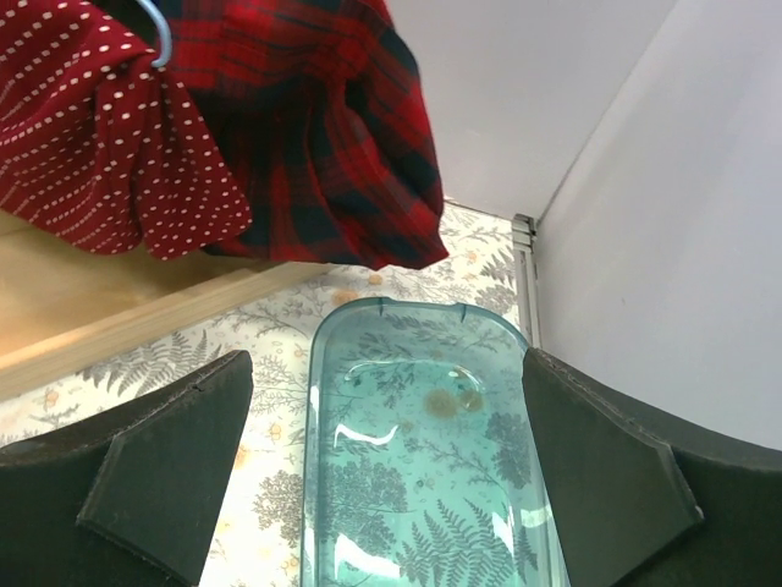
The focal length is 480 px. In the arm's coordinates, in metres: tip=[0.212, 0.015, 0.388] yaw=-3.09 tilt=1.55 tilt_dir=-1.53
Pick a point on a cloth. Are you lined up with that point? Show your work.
Cloth: at (113, 164)
Going straight down, the gripper lands at: (309, 569)
Error right in the picture ≈ -0.164 m
Error up in the picture ≈ 0.181 m
Picture right, in the arm's axes = (cos(yaw), sin(yaw)) = (cos(-3.09), sin(-3.09)) = (-0.999, -0.052)
Picture up, in the arm's axes = (-sin(yaw), cos(yaw)) = (0.052, -0.999)
Move = error right * picture right + error up * picture up = -0.164 * (-0.999, -0.052) + 0.181 * (0.052, -0.999) = (0.173, -0.172) m
Goal = tip + move = (0.212, 0.015) + (0.173, -0.172) = (0.385, -0.157) m
Distance to move = sqrt(0.173^2 + (-0.172)^2) = 0.244 m
Lined up (within 0.02 m)? 0.244 >= 0.02, so no
